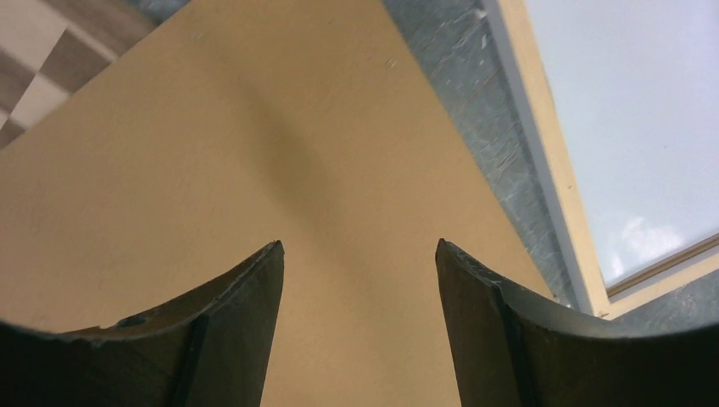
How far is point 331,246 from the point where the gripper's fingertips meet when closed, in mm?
111

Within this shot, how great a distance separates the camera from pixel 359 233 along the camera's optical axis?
25.8 cm

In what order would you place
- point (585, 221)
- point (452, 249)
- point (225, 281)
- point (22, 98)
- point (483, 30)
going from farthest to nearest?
point (585, 221)
point (483, 30)
point (22, 98)
point (452, 249)
point (225, 281)

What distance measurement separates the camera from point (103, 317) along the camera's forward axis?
24.4 cm

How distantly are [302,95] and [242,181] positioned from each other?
6.6 cm

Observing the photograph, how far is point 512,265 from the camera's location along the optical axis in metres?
0.290

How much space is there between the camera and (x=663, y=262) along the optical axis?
1.005ft

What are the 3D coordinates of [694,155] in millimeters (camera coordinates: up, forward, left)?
(39, 288, -261)

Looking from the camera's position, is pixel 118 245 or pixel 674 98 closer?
pixel 118 245

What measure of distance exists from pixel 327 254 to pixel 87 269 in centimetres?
15.3

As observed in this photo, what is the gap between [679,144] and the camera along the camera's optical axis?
0.932 feet

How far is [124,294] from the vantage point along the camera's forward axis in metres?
0.241

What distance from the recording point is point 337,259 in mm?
262

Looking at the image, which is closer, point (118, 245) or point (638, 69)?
point (118, 245)

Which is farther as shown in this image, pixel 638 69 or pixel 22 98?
pixel 638 69

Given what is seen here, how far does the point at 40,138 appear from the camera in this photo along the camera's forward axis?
20.6 cm

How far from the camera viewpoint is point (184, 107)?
21.2 cm

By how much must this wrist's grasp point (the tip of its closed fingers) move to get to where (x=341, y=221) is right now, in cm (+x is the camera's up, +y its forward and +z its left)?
(0.7, 10.4, 1.5)

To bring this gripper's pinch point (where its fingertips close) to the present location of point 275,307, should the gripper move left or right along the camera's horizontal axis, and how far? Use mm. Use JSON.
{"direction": "left", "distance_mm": 32}

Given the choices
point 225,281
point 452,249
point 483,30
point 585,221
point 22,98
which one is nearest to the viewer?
point 225,281

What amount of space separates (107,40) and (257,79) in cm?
8.1

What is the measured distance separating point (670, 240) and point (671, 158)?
72 mm

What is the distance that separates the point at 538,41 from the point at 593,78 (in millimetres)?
52

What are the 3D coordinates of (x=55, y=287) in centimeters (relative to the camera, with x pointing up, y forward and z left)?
(-5.3, 23.3, 19.8)

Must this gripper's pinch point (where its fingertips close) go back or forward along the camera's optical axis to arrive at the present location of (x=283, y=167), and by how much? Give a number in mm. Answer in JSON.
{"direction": "forward", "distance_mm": 84}

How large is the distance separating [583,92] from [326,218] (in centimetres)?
20.5

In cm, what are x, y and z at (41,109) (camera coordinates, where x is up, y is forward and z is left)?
(5.3, 20.2, 18.0)
